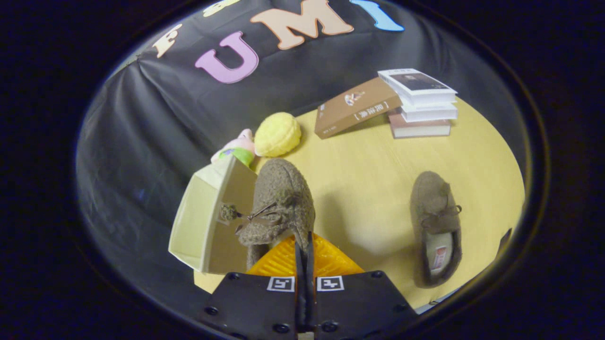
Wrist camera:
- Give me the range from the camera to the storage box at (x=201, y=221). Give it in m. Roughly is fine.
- 0.34 metres
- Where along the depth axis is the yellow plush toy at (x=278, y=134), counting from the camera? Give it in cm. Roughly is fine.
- 43 centimetres
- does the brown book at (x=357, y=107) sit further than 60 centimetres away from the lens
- no
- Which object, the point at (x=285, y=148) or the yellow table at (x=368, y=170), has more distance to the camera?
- the point at (x=285, y=148)
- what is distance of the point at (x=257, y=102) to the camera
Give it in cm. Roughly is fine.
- 66 centimetres
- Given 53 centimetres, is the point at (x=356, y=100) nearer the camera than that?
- yes
